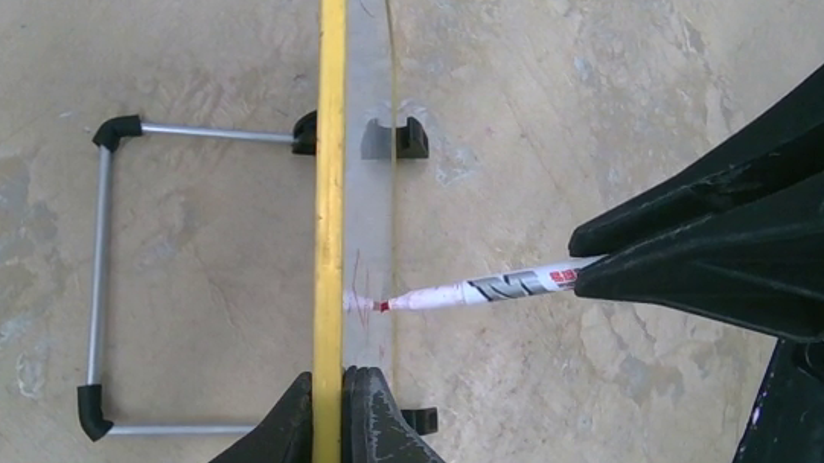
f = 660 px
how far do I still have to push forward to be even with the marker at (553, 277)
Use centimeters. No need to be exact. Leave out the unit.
7
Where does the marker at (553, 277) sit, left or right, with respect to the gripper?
right
